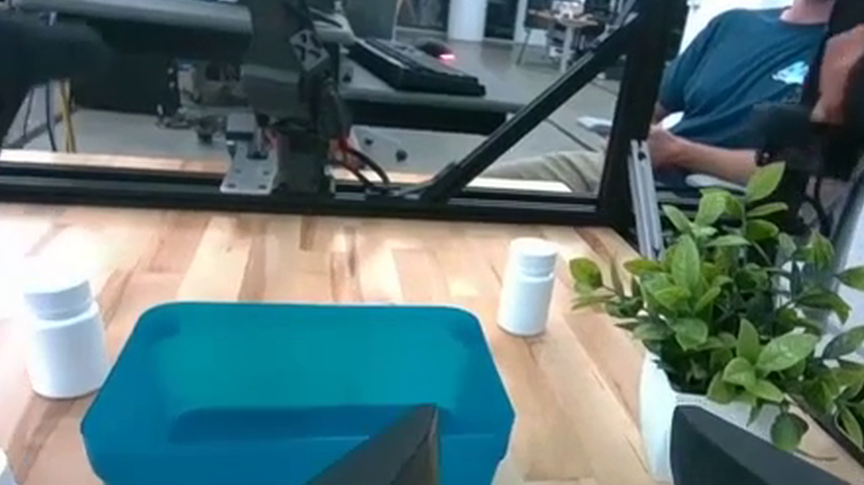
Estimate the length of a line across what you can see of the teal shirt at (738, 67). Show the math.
Physical size ~ 25.0 cm
Opposite edges: (706, 143), (764, 10)
Size in pixels = sqrt((764 - 706)**2 + (143 - 10)**2) = 145 px
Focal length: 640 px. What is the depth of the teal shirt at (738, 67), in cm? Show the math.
Distance from the camera = focal length * physical size / size in pixels = 640 * 25.0 / 145 = 110.3 cm
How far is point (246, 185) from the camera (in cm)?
67.3
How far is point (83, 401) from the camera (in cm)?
37.2
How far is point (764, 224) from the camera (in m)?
0.336
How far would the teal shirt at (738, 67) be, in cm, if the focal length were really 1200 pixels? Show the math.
Distance from the camera = focal length * physical size / size in pixels = 1200 * 25.0 / 145 = 206.9 cm
